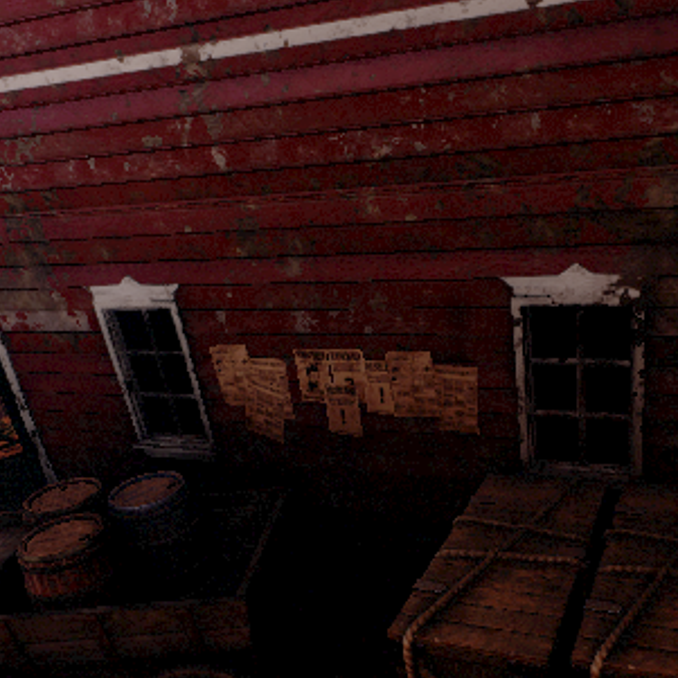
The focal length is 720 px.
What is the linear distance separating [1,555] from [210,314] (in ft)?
8.83

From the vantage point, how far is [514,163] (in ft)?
16.5

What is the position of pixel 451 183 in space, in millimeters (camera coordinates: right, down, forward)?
(824, -1047, 5276)

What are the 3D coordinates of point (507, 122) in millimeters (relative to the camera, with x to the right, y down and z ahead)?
(1143, -1378, 4961)

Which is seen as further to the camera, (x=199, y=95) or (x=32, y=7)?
(x=32, y=7)

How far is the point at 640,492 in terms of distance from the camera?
500cm

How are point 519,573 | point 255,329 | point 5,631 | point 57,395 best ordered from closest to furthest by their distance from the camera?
1. point 519,573
2. point 5,631
3. point 255,329
4. point 57,395

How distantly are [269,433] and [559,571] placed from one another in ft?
10.8

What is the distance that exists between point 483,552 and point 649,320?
6.50 ft

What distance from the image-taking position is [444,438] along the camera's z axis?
5933 millimetres

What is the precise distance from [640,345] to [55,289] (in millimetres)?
5423

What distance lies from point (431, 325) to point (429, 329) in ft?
0.14

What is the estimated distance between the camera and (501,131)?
4.99 metres

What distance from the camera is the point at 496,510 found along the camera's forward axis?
202 inches

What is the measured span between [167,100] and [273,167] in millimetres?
986

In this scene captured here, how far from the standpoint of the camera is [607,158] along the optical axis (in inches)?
186

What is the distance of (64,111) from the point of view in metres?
6.70

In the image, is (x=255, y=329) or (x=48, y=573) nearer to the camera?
(x=48, y=573)

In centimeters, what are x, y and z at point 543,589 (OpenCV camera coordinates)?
(127, 154, 413)

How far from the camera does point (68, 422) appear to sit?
8070 mm

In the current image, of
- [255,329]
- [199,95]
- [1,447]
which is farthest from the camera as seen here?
[1,447]

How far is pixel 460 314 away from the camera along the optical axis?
18.1 ft

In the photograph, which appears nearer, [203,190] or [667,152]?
[667,152]
